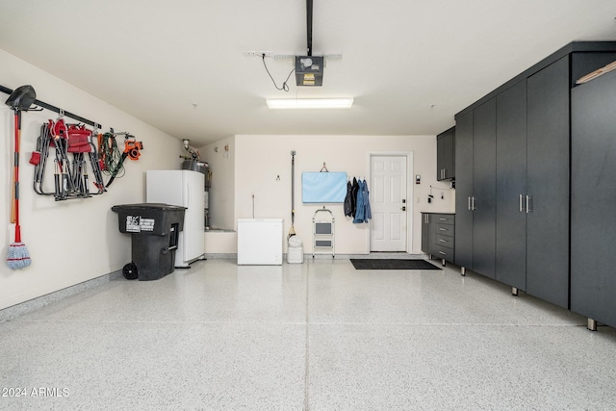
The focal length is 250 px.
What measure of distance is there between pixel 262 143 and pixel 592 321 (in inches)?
195

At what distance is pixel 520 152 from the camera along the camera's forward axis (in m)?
2.73

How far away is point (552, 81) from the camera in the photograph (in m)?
2.34

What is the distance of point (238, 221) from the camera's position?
4379 millimetres

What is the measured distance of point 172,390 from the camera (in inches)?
54.5

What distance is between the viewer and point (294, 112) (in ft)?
12.4

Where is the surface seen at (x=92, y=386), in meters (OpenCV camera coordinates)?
(-1.22, 1.02, 1.42)

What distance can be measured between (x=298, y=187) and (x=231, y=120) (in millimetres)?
1753

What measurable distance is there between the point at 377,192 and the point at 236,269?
10.3 feet

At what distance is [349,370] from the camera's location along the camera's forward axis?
156 centimetres

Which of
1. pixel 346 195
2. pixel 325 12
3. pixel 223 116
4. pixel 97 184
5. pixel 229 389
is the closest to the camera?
pixel 229 389

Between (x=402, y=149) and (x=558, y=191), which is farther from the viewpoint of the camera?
(x=402, y=149)

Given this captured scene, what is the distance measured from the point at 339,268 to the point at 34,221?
12.6ft

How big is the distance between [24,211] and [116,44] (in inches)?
71.7

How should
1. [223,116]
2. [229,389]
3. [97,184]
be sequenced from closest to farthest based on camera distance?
[229,389] → [97,184] → [223,116]

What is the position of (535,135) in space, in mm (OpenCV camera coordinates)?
(2304, -711, 2533)

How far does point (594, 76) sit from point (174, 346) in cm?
386

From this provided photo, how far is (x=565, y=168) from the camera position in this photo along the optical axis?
2227 mm

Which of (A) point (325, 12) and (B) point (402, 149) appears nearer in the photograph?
(A) point (325, 12)

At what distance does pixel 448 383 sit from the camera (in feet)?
4.74

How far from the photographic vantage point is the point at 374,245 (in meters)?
5.23

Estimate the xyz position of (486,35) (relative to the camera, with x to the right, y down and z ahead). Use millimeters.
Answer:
(1473, -1405, 2064)

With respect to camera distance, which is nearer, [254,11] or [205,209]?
[254,11]
